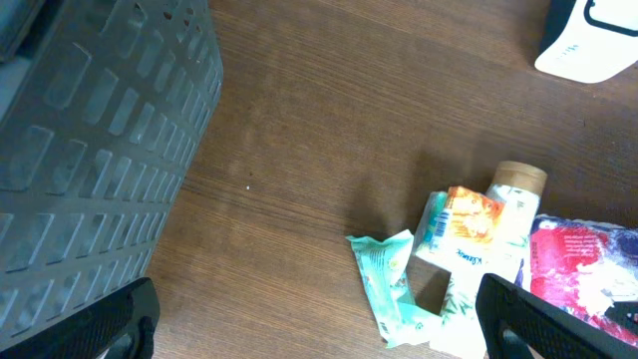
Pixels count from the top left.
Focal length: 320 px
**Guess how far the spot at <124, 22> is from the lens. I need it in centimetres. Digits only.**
15.0

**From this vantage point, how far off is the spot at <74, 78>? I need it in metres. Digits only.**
0.130

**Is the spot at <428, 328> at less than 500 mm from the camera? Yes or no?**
yes

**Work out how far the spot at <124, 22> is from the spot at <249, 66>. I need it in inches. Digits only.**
9.6

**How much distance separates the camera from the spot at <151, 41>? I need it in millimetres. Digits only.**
180

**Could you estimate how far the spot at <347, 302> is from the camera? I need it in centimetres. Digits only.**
35.4

